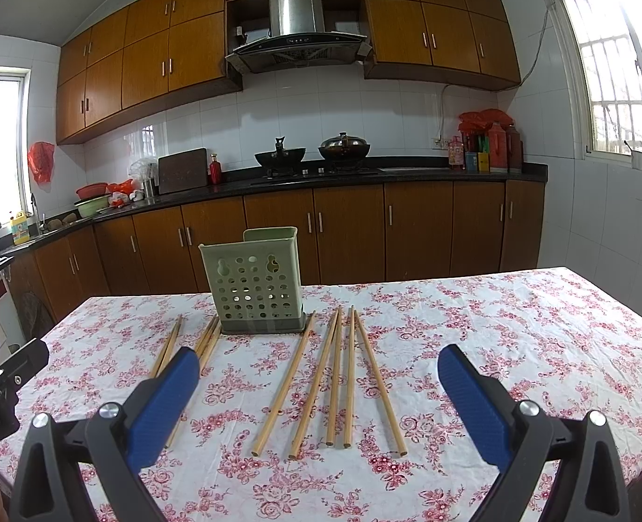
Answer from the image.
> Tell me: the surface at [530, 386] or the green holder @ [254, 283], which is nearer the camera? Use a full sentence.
Comparing how far the surface at [530, 386] and the green holder @ [254, 283] are from the camera, the nearer is the surface at [530, 386].
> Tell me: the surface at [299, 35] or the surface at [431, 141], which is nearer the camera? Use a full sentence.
Comparing how far the surface at [299, 35] and the surface at [431, 141] are from the camera, the nearer is the surface at [299, 35].
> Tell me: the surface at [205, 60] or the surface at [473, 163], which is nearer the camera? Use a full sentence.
Comparing how far the surface at [205, 60] and the surface at [473, 163] are from the camera, the nearer is the surface at [205, 60].
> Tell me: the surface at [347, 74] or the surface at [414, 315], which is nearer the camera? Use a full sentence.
Comparing how far the surface at [347, 74] and the surface at [414, 315] are from the camera, the nearer is the surface at [414, 315].
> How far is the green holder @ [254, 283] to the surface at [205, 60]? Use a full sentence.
The real-world distance between the green holder @ [254, 283] and the surface at [205, 60] is approximately 1.71 m.
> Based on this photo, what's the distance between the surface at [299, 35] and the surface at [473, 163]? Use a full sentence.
The surface at [299, 35] and the surface at [473, 163] sit about 1.42 m from each other.
